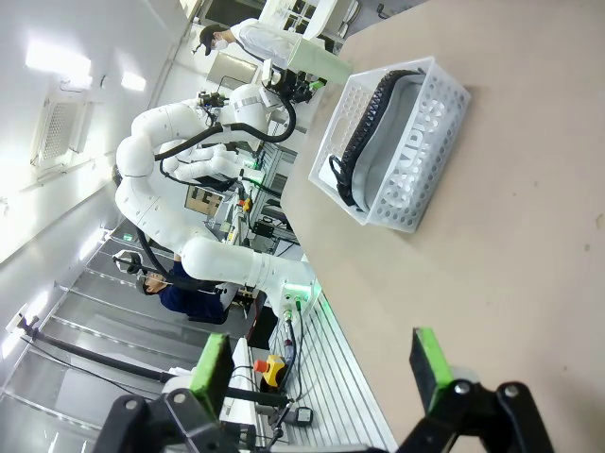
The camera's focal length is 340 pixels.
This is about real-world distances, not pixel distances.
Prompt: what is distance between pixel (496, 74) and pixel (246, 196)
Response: Approximately 223.3 cm

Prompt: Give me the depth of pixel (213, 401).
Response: Approximately 11.8 cm

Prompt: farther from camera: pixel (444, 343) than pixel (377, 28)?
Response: No

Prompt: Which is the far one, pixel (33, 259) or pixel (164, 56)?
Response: Pixel (164, 56)

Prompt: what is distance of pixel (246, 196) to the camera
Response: Approximately 246.4 cm

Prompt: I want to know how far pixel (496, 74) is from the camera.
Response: Approximately 32.6 cm

